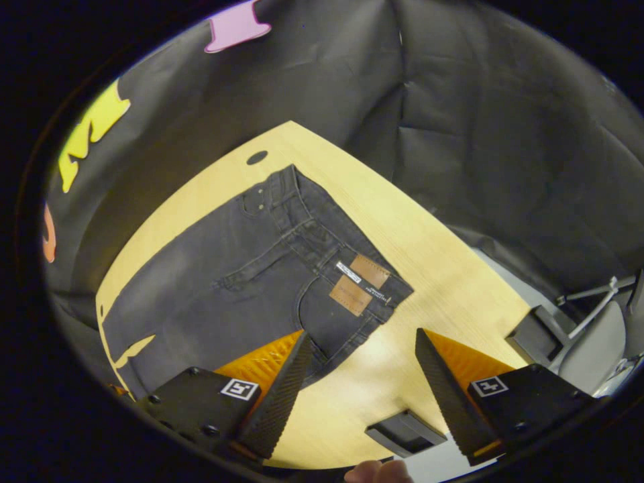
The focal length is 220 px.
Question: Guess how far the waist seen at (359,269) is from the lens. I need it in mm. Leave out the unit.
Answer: 227

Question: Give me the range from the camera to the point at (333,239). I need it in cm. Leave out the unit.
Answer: 25.9

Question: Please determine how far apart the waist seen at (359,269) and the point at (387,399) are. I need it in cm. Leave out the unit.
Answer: 16.1

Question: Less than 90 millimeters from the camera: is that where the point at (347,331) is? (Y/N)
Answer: N

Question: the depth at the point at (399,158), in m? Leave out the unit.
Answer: 0.830

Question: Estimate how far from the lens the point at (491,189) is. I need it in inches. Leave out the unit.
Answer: 25.1

